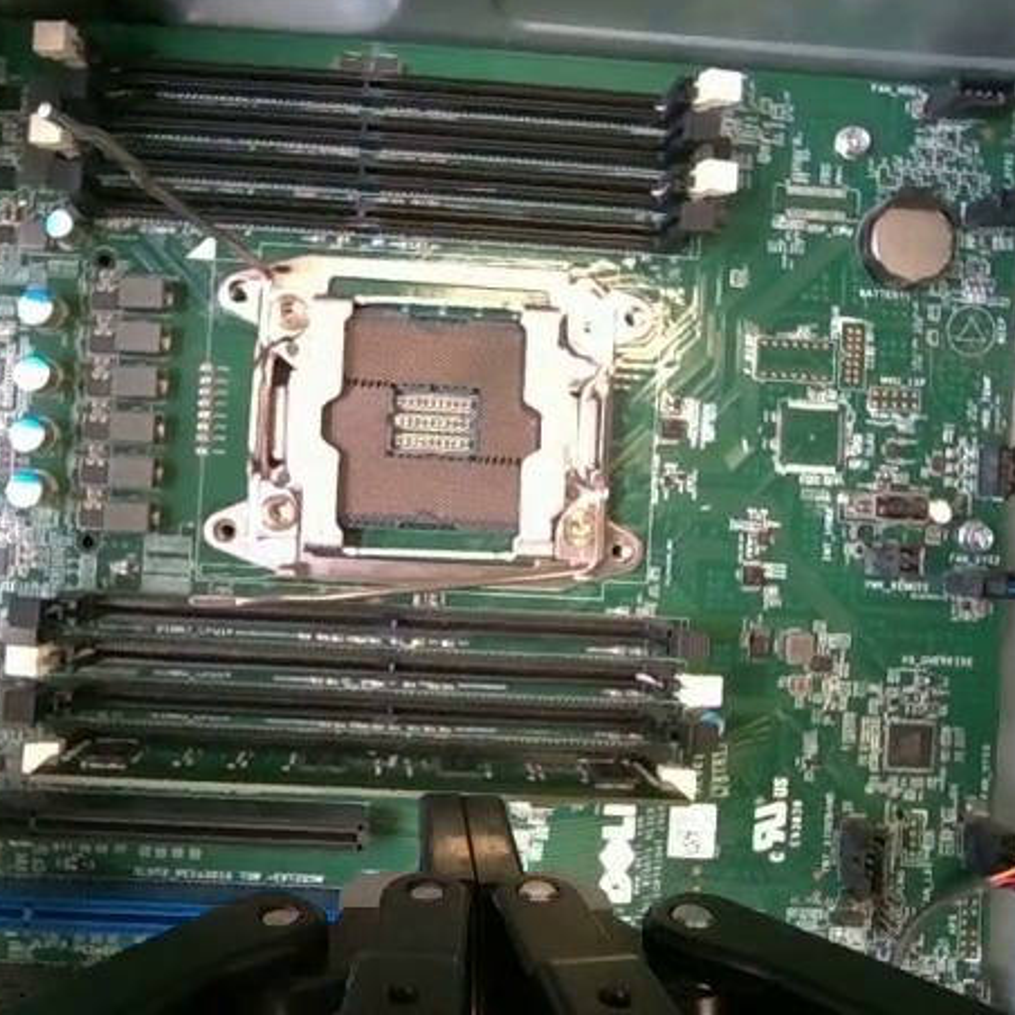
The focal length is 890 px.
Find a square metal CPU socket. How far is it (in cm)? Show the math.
Position in the image: (430, 421)
Edge pixels: (252, 414), (604, 434)
Size in pixels = sqrt((604 - 252)**2 + (434 - 414)**2) = 353 px
Real size ~ 8.2 cm
Depth = focal length * real size / size in pixels = 890 * 8.2 / 353 = 20.7 cm
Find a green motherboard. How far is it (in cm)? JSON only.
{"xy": [798, 463], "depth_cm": 21.4}
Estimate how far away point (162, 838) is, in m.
0.203
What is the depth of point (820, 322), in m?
0.215
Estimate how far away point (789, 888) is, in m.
0.213
